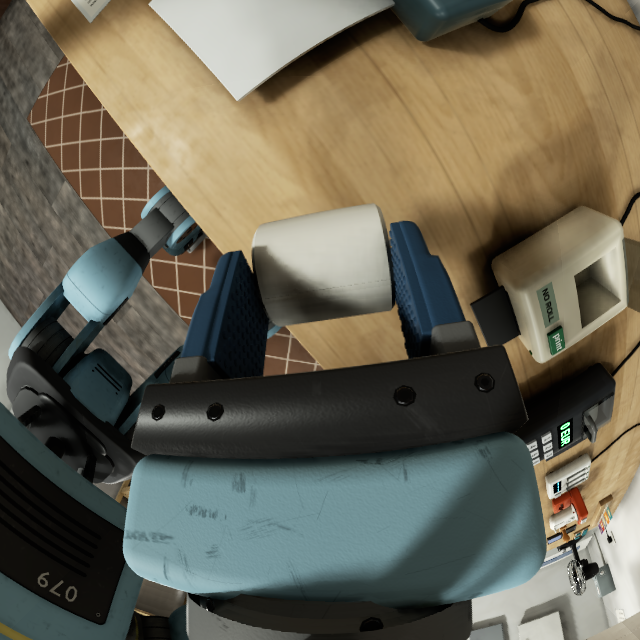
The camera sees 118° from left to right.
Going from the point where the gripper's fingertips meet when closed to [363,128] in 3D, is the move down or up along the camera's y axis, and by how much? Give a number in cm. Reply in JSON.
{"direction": "up", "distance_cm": 14.6}

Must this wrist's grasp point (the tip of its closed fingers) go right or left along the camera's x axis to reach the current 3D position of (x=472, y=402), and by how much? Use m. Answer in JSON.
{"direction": "right", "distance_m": 0.030}

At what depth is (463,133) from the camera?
22.6 cm

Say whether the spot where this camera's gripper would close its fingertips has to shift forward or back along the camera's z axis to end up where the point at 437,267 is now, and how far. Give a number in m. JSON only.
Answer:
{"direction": "back", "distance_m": 0.039}

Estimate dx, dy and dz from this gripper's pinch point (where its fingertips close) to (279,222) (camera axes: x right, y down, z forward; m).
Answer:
(-0.020, -0.023, 0.006)

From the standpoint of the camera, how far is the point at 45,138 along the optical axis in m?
0.925

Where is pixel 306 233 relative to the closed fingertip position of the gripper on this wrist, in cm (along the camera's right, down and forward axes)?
(-0.7, -1.5, -0.4)

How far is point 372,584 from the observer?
3.9 cm

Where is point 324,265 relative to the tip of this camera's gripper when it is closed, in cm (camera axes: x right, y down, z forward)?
(0.1, -0.1, -0.7)

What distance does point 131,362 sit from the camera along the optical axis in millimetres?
1623

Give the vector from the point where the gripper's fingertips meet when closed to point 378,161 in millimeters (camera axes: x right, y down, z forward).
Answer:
(51, -120, 119)

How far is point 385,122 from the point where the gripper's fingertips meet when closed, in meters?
0.189

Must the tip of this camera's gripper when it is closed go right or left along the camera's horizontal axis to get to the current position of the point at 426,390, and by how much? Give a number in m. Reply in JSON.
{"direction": "right", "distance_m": 0.021}

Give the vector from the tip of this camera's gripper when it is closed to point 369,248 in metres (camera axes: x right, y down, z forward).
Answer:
(0.018, -0.007, -0.010)

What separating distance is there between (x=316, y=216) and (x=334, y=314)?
44 millimetres

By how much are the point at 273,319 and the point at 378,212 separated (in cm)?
6.6

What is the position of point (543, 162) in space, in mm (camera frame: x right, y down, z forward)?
(224, -158, 227)

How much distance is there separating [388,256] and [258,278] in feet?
0.177

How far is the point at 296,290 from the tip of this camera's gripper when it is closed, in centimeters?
1.4

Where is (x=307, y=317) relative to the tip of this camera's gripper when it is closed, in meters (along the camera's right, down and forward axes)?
(-0.007, 0.020, 0.010)
